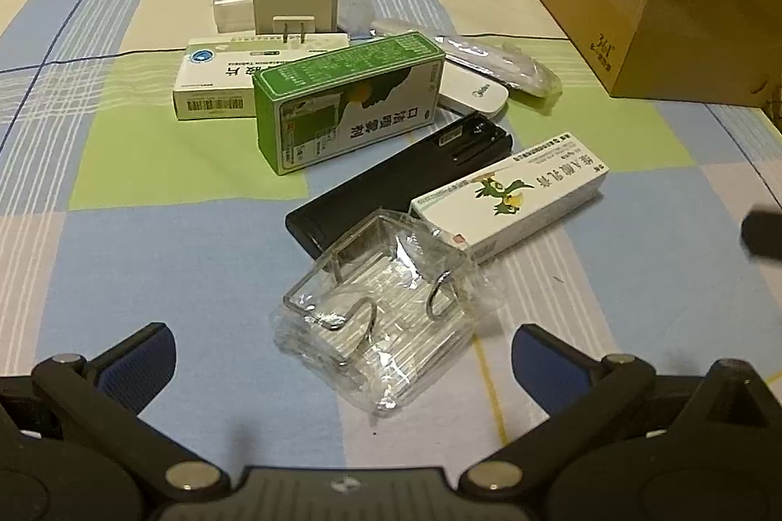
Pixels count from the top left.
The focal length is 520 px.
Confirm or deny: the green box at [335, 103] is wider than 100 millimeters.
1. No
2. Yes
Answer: 1
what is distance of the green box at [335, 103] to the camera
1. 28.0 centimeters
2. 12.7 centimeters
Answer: 1
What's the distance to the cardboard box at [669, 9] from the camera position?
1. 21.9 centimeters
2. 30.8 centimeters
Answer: 2
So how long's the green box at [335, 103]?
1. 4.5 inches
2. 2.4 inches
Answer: 1
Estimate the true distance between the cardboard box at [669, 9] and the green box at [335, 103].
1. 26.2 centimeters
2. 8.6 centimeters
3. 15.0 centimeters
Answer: 1
